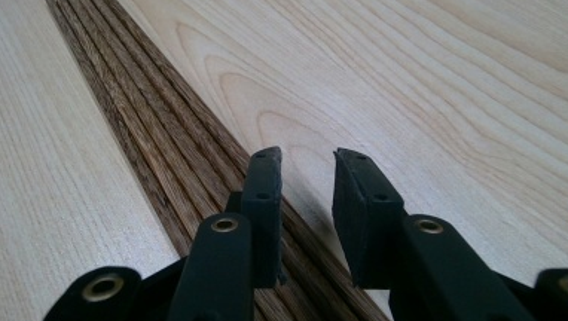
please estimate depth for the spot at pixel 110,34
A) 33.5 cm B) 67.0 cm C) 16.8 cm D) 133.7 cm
C
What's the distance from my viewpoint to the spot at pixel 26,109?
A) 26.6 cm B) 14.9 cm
B
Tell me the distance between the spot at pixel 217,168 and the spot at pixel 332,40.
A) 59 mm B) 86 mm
B
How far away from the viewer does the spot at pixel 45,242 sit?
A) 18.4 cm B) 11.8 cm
B
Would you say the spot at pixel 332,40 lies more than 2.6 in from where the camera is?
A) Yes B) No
A
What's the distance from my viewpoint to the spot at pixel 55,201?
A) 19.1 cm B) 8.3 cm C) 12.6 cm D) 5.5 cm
C
